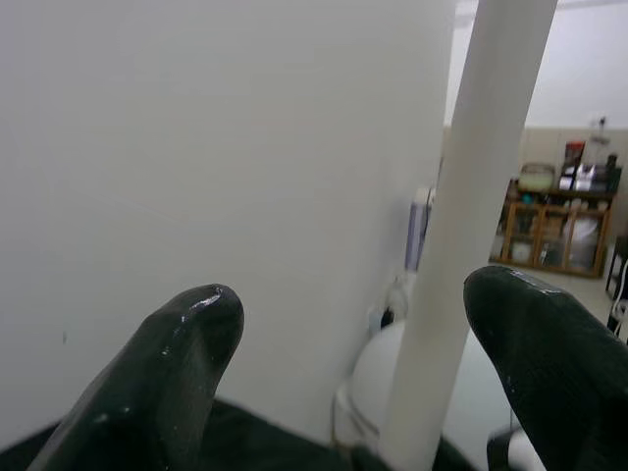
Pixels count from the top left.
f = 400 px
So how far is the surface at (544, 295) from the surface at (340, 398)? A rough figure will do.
109 cm
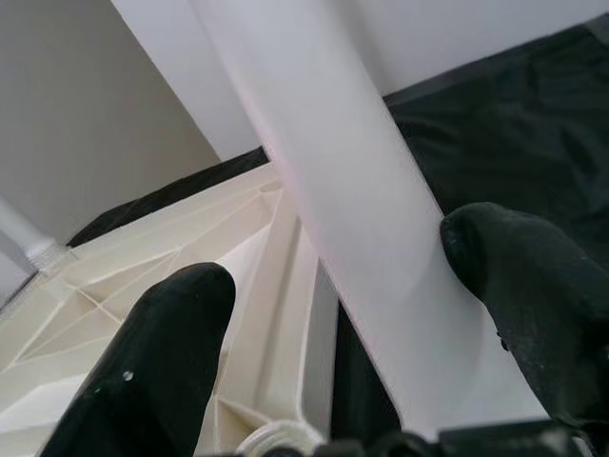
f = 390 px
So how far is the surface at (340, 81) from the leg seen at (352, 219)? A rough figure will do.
3 cm
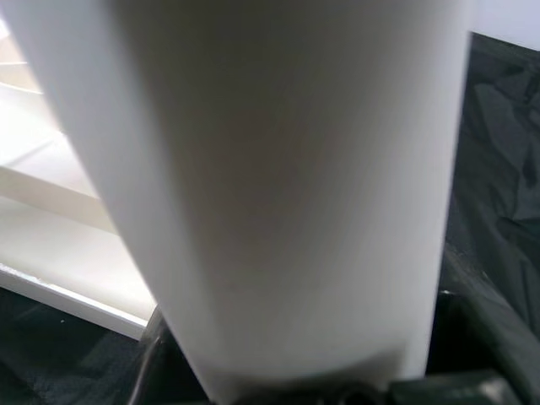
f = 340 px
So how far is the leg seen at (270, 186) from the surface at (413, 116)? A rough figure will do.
2 cm
